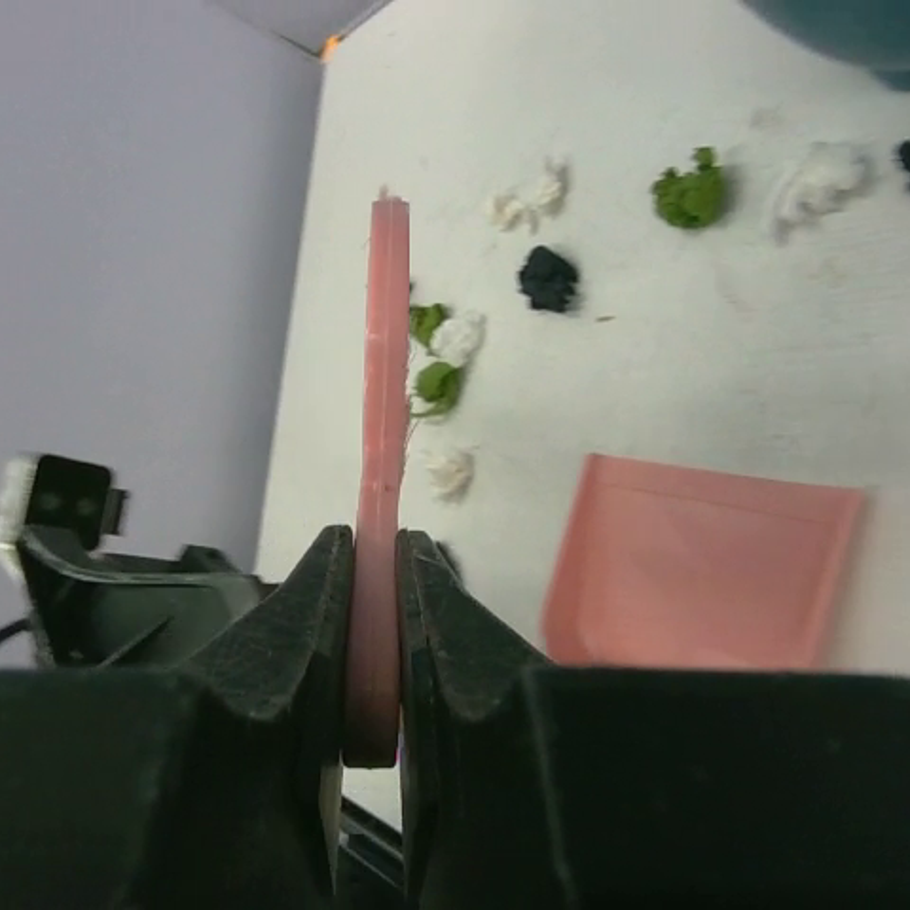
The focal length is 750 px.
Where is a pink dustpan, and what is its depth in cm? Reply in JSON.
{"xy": [687, 569], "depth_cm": 37.3}
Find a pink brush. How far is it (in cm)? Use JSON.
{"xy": [370, 687], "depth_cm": 11.7}
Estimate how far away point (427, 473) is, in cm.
54.8
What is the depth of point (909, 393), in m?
0.308
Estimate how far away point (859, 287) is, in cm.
33.0
